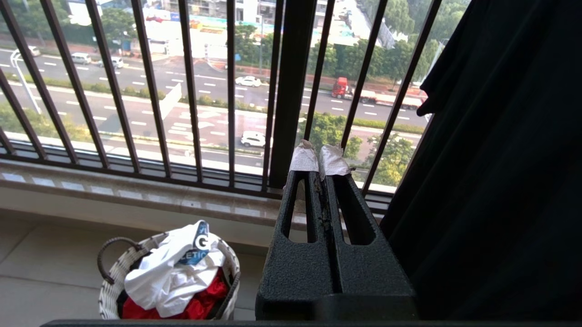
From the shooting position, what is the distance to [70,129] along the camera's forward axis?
1139 mm

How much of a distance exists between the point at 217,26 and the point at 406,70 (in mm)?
559

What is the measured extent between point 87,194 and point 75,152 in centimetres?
19.4

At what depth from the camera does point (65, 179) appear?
117.2cm

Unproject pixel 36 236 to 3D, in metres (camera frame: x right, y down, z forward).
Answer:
(-1.061, 0.300, 1.216)

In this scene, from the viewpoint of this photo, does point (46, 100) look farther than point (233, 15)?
Yes

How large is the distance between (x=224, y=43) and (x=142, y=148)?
0.589 m

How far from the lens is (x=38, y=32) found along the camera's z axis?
883mm

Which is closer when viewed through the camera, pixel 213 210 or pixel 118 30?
pixel 118 30

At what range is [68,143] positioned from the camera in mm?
1166

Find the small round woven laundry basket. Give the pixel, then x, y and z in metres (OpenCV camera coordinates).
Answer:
(111, 290), at (-0.523, 0.366, 0.848)

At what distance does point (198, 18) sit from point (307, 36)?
30.8 centimetres

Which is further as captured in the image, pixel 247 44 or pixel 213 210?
pixel 213 210

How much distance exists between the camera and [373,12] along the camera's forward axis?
0.772 m

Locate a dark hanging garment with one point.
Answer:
(500,159)

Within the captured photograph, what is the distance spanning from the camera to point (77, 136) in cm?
116.4

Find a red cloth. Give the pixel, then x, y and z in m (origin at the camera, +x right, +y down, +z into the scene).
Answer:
(205, 297), at (-0.241, 0.369, 0.813)

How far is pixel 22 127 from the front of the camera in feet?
3.833

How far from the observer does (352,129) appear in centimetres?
104.1

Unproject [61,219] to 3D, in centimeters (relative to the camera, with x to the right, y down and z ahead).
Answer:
(-99.6, 23.7, 126.3)
